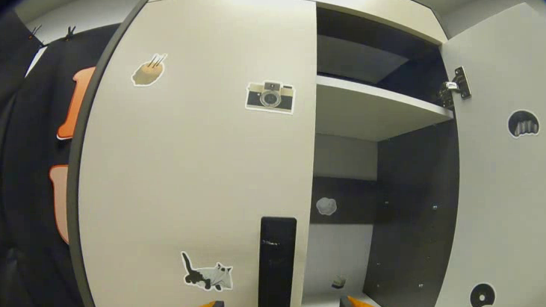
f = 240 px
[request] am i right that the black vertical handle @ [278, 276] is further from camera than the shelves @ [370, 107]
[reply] no
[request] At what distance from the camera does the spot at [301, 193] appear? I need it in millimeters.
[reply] 221 mm
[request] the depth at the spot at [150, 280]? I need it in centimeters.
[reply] 18.8 cm
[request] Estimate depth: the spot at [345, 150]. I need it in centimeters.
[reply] 57.3 cm
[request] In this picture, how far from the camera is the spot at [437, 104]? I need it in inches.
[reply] 13.9 in
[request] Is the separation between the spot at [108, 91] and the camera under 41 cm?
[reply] yes
